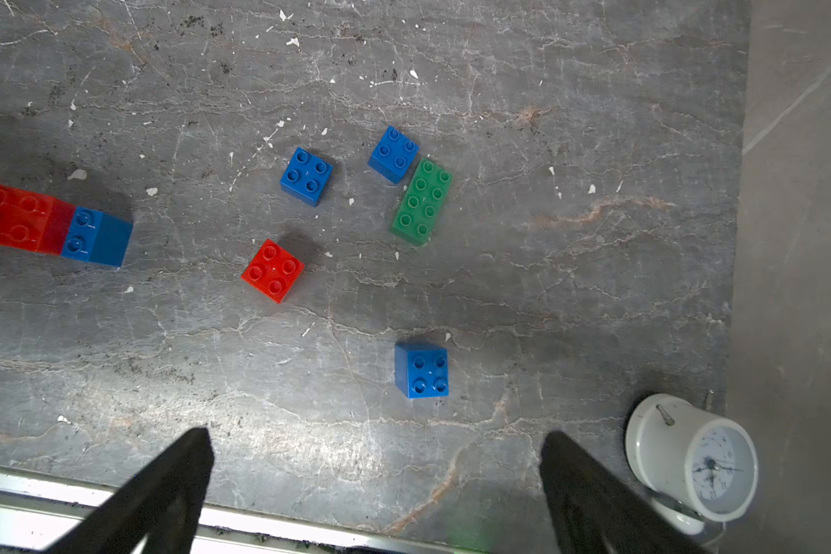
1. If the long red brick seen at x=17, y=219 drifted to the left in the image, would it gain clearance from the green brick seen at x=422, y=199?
yes
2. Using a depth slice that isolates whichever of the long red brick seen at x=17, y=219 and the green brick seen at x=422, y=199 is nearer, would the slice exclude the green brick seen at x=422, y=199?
yes
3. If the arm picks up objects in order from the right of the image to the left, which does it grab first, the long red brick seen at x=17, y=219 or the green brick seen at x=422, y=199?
the green brick
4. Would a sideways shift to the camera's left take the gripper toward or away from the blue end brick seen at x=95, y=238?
toward
